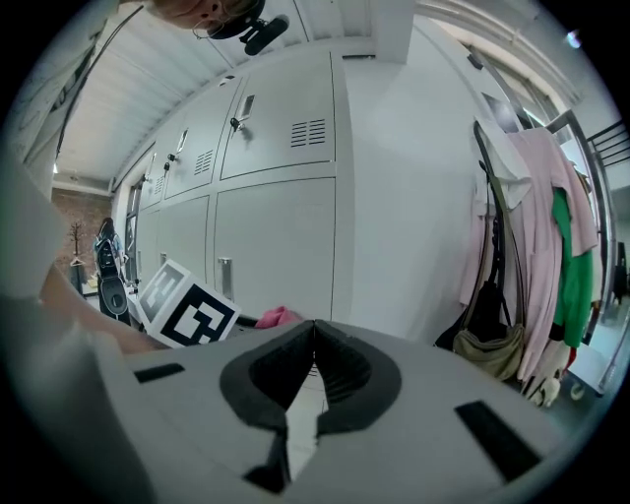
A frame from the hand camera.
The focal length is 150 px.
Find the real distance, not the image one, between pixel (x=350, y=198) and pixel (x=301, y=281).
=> 160 millimeters
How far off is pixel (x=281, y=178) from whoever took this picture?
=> 257 millimeters
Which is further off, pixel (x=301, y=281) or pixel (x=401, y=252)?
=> Pixel (x=401, y=252)
